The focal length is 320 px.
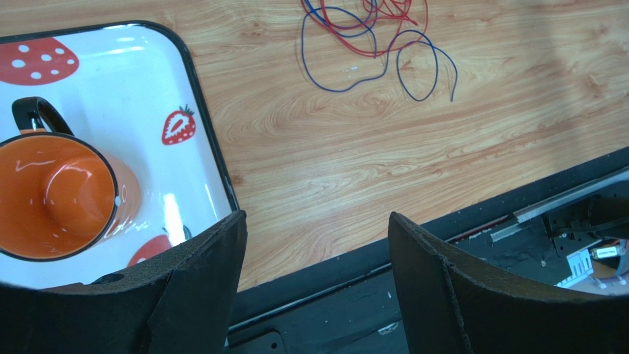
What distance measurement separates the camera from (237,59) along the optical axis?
1.151 ft

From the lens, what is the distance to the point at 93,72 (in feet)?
1.00

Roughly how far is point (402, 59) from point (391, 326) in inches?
13.24

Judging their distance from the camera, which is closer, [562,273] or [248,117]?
[248,117]

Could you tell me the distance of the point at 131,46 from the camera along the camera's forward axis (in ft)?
1.02

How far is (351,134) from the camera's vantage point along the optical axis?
0.39 metres

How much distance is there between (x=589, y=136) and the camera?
0.51 meters

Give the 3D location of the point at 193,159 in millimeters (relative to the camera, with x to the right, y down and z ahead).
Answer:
(-129, -21, 327)

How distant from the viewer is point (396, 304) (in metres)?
0.39

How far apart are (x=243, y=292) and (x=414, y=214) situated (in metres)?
0.23

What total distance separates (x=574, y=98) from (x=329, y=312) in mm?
510

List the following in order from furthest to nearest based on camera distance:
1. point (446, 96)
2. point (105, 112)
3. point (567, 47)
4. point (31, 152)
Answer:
1. point (567, 47)
2. point (446, 96)
3. point (105, 112)
4. point (31, 152)

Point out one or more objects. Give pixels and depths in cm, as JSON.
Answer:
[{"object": "orange mug", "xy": [59, 195], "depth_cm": 28.4}, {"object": "strawberry-print tray", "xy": [148, 81], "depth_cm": 31.8}]

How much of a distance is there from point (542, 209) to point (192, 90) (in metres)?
0.50

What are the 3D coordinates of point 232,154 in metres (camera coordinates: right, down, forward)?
(-0.093, -0.027, 0.344)

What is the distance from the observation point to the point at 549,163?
0.48 m

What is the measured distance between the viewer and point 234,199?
0.33m

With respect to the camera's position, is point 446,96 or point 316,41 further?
point 446,96
